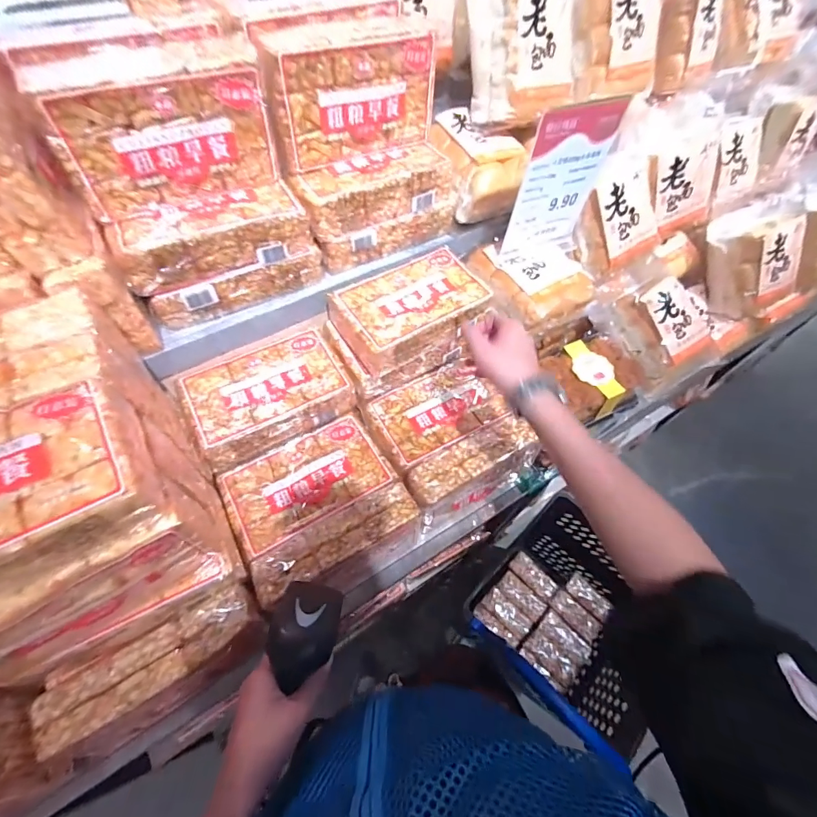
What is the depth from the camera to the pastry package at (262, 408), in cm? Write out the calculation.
Edge pixels: (189, 427), (336, 356)
Physical size parallel to the image plane ~ 25.5 cm
Size in pixels = sqrt((336 - 189)**2 + (427 - 356)**2) = 163 px
Focal length ~ 410 px
Depth = focal length * physical size / size in pixels = 410 * 25.5 / 163 = 64.1 cm
